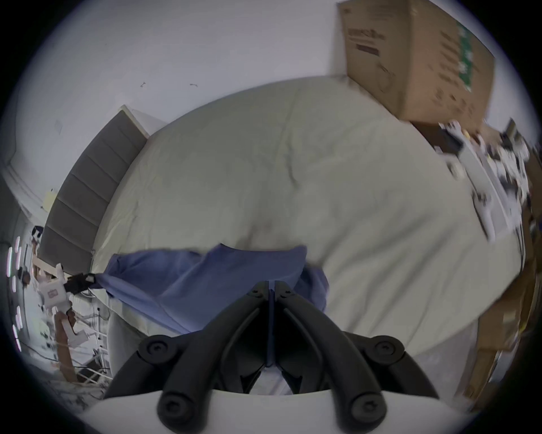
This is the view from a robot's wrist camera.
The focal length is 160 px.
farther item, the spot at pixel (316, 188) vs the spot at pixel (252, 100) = spot at pixel (252, 100)
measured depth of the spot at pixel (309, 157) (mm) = 346
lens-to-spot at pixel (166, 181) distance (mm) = 470
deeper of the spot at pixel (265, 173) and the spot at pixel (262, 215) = spot at pixel (265, 173)
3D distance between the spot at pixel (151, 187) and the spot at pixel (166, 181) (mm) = 89
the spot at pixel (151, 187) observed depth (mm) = 489
